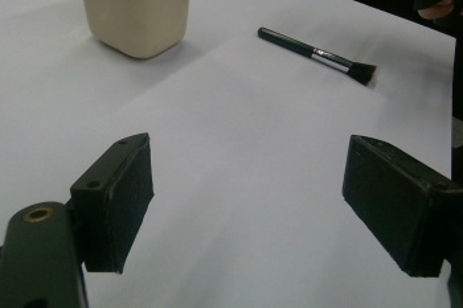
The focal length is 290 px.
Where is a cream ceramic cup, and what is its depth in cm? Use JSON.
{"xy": [136, 19], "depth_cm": 24.6}
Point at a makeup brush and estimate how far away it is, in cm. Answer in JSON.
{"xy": [360, 72], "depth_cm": 32.0}
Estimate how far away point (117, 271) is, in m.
0.075
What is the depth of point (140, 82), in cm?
26.2
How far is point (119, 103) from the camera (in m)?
0.239
